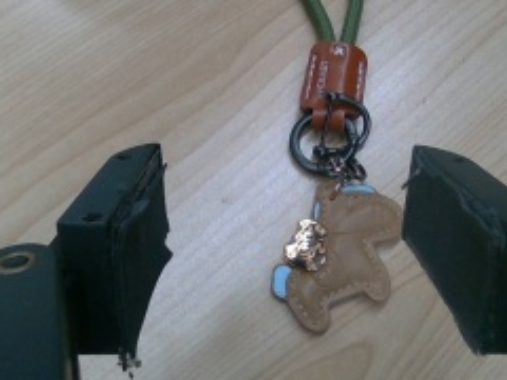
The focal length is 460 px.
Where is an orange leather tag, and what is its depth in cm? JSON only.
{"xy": [336, 64], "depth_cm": 19.4}
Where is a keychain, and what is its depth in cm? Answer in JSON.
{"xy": [330, 271], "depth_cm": 16.9}
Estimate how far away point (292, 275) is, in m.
0.169
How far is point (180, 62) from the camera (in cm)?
21.0
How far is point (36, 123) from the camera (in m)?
0.198
